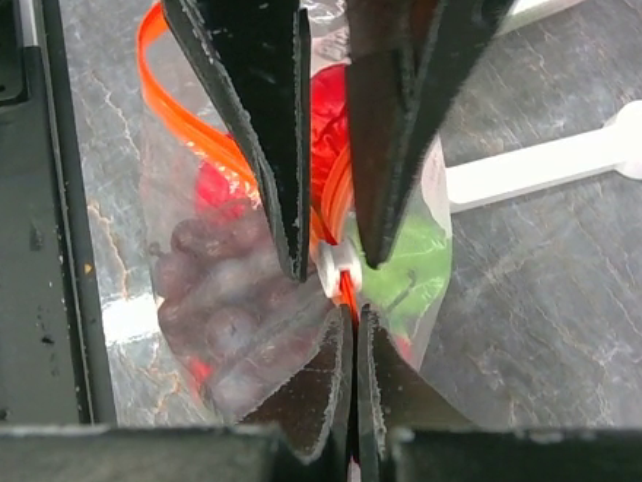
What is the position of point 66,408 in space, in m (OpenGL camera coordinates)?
(-0.162, -0.107, -0.375)

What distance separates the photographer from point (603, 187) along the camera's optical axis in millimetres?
433

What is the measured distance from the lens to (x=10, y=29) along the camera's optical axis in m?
0.46

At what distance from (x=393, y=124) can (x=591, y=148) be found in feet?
1.16

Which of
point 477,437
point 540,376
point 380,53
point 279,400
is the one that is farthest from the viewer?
point 540,376

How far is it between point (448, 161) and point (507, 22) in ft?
0.40

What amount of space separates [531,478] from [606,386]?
407 mm

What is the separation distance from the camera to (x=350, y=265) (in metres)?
0.15

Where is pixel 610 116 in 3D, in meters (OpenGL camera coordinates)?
(0.240, 0.104, -0.455)

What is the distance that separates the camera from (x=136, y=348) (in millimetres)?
388

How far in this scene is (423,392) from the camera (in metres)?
0.09

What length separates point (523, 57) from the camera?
47.2cm

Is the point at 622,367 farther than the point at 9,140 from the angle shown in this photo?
No

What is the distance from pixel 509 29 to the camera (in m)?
0.47

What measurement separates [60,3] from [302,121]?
1.497 feet

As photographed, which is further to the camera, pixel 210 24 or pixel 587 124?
pixel 587 124

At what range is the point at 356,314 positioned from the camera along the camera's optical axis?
144 mm

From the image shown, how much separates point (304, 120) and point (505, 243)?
13.18 inches

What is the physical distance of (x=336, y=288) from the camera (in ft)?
0.50

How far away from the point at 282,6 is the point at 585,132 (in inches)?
16.74

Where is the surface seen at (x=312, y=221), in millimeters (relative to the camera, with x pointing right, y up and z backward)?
(-2, 5, -160)

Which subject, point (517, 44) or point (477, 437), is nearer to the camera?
point (477, 437)

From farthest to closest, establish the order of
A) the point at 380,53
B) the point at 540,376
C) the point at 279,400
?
the point at 540,376
the point at 380,53
the point at 279,400
